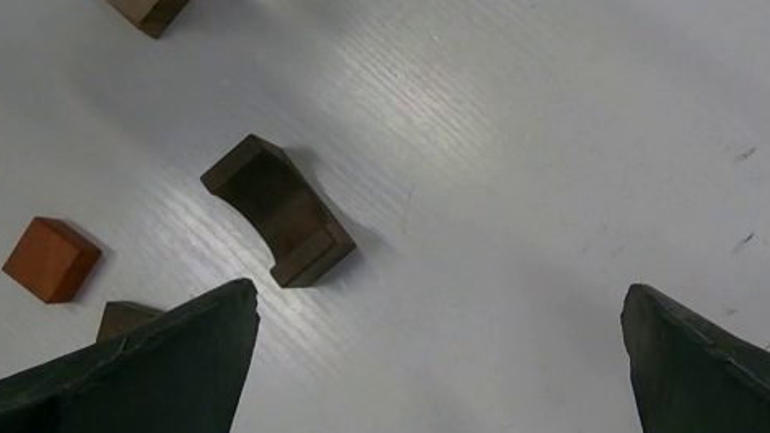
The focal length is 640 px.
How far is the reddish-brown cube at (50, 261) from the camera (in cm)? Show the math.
Actual size ≈ 3.2 cm
Edges: (31, 291), (72, 230)
Size in pixels = √((72 - 31)² + (291 - 230)²) = 73 px
Distance from the camera = focal length · actual size / size in pixels = 640 · 3.2 / 73 = 28.1 cm
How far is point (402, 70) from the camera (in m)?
0.286
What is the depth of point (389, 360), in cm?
27.6
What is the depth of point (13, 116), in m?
0.310
